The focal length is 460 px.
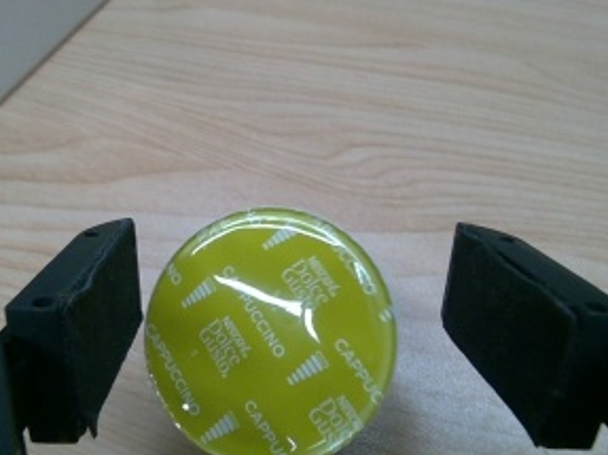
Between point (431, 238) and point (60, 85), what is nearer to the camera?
point (431, 238)

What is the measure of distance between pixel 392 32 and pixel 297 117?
0.073 meters

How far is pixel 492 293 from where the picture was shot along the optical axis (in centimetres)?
8.7

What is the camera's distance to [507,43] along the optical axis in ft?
0.708

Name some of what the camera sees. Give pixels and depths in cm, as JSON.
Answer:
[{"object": "pale wood-grain table", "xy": [492, 100], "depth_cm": 19.4}, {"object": "yellow-green capsule", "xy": [272, 337], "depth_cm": 9.6}]

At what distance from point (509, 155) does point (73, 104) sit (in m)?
0.172

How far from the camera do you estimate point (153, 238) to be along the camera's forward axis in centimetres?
14.7

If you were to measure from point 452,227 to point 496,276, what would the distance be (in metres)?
0.072

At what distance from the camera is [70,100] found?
0.605 feet

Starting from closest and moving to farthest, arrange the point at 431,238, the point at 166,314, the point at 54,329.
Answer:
the point at 54,329
the point at 166,314
the point at 431,238

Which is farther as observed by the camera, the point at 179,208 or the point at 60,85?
the point at 60,85

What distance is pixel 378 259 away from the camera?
0.147m

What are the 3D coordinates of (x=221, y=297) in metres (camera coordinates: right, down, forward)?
(-0.018, 0.015, 0.099)

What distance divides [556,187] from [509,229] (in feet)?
0.088

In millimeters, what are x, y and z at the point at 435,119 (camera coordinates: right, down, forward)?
(50, -42, 185)

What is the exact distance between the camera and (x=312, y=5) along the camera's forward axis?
23.1 centimetres

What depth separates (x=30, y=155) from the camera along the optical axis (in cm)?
16.6

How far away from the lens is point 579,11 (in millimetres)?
232
